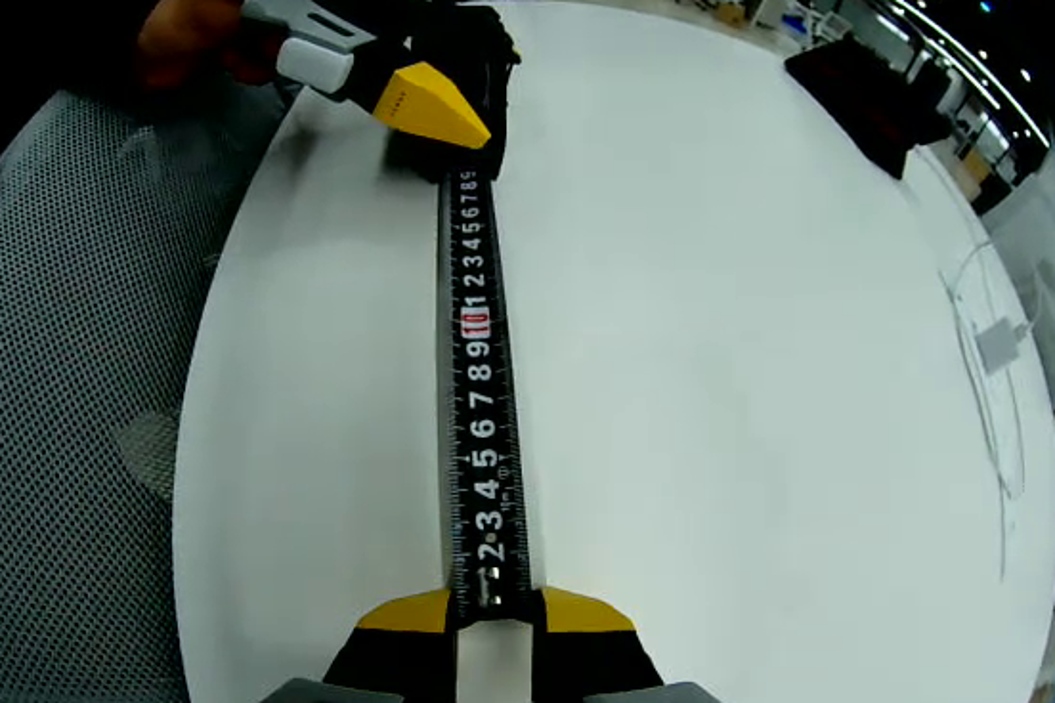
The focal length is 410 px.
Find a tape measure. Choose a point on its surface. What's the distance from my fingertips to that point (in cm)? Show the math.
Where the fingertips would meet: at (509, 574), depth ≈ 12.5 cm
Tape measure: at (480, 451), depth ≈ 12.2 cm
Ahead = object depth - fingertip depth = 12.2 - 12.5 = -0.3 cm
Right of the fingertips ≈ -0.9 cm
Down from the fingertips ≈ -4.3 cm
Straight-line distance = √(ahead² + right² + down²) = √((-0.3)² + (-0.9)² + (-4.3)²) = 4.4 cm
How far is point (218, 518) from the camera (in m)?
0.131
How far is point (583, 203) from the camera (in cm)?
18.3
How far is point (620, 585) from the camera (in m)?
0.126
